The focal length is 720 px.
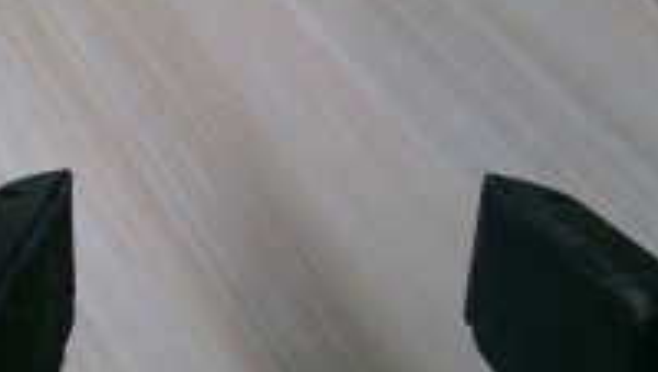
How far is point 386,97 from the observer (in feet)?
0.56

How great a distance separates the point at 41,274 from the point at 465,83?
0.12 m

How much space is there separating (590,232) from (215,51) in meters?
0.11

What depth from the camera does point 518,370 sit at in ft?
0.31

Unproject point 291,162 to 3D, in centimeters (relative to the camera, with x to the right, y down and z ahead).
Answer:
(-0.9, -0.5, 16.7)

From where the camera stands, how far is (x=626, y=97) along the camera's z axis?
0.565 ft

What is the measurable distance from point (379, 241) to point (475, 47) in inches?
2.02

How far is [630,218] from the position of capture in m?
0.17

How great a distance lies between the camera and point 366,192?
0.17 metres

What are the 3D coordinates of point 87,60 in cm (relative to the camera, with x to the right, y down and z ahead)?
(-6.1, -3.2, 17.2)

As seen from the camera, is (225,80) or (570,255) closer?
(570,255)

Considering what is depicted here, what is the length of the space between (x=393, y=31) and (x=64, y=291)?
4.22 inches

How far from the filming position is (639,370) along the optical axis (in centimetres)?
7.4

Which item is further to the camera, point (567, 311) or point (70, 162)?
point (70, 162)

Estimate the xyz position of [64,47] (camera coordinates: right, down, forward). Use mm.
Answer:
(-67, -35, 173)

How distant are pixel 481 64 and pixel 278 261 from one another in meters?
0.07

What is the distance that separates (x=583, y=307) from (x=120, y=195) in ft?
0.37

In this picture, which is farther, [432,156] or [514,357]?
[432,156]

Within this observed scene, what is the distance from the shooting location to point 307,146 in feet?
0.55

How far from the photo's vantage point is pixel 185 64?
172mm

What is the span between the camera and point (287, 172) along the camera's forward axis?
0.17 metres
